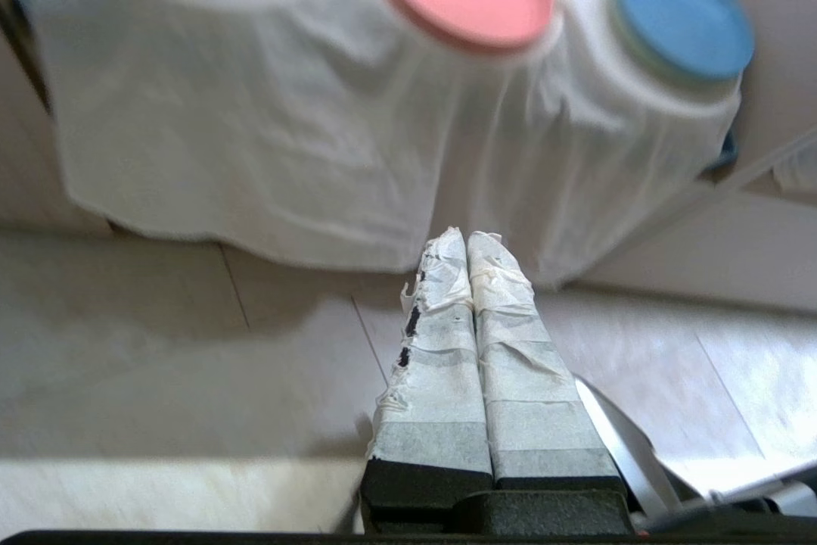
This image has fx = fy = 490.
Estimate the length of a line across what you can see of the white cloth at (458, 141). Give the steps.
Real size ≈ 73.7 cm
Opposite edges: (57, 141), (721, 141)
Apparent size = 721 - 57 = 664 px
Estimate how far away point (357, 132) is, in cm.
50.7
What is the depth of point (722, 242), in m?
0.809
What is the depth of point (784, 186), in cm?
70.6
